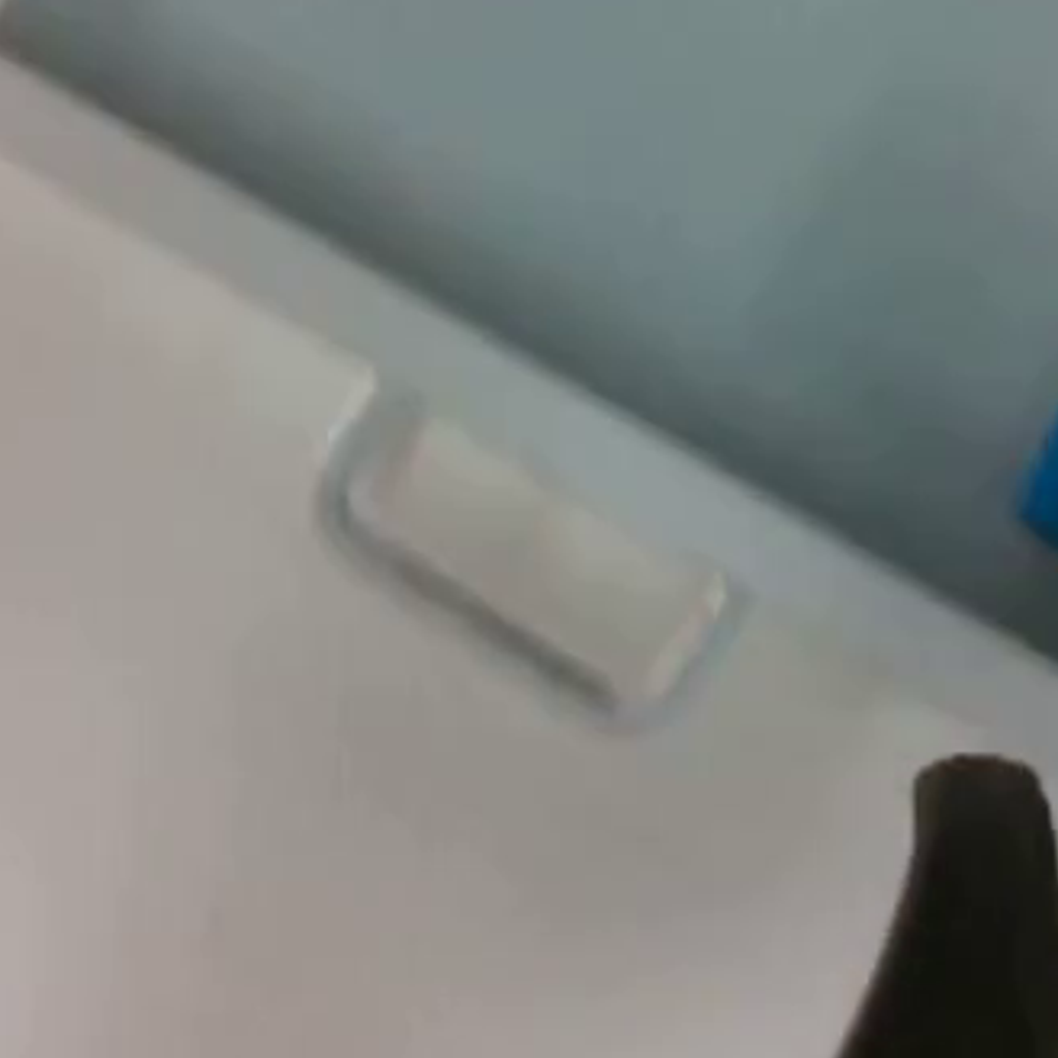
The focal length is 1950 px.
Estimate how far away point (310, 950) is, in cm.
31.3
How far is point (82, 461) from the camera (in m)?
0.344
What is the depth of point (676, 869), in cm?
31.0
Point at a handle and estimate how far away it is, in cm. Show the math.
Position in the image: (615, 622)
Endpoints: (329, 453), (698, 669)
Size in pixels = √((698 − 329)² + (669 − 453)²) = 428 px
True size ≈ 7.5 cm
Depth = focal length × true size ÷ size in pixels = 1950 × 7.5 ÷ 428 = 34.2 cm
